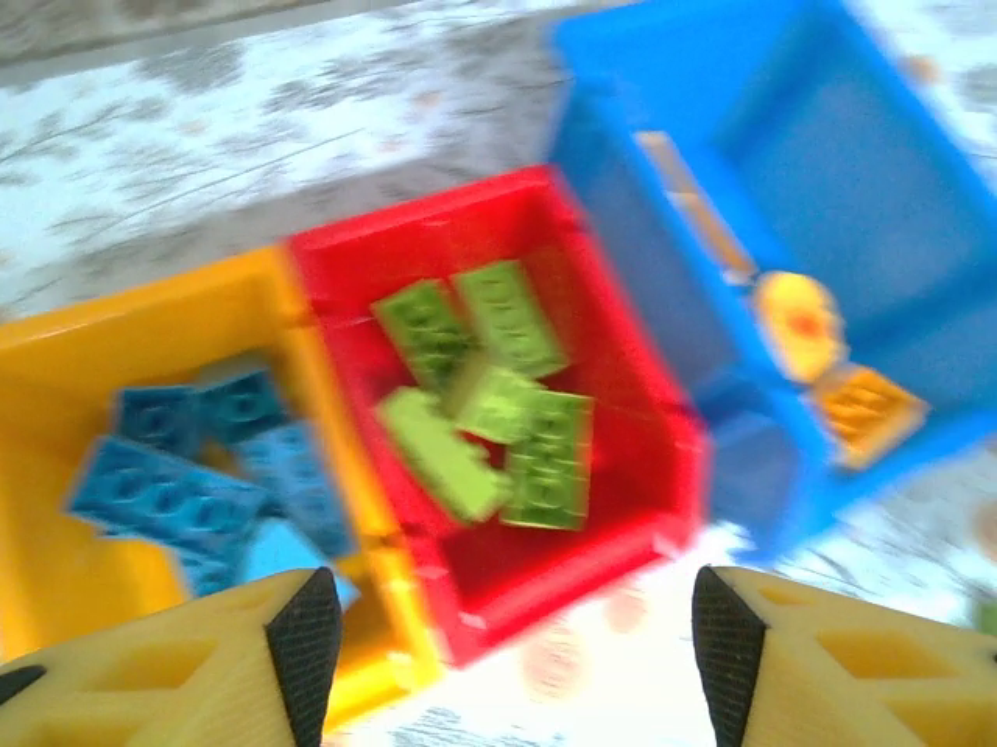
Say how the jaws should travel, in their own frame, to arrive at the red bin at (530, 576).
right: 0.9 centimetres, down: 10.9 centimetres and forward: 11.5 centimetres
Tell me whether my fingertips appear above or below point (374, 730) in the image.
above
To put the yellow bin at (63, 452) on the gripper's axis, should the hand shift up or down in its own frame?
down
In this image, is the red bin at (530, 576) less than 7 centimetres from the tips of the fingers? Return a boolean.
false
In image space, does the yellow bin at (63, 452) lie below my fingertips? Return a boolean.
false
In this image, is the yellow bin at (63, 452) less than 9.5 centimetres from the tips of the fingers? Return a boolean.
false
